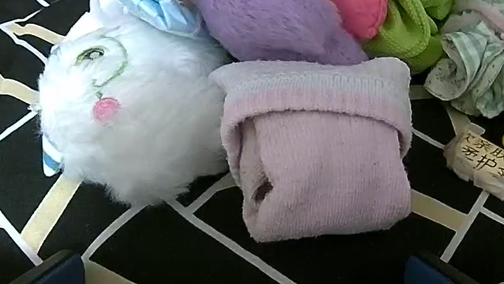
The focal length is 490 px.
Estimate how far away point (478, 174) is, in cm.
17.7
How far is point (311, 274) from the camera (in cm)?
15.5
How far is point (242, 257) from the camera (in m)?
0.16
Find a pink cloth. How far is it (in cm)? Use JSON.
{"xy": [314, 141], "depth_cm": 14.3}
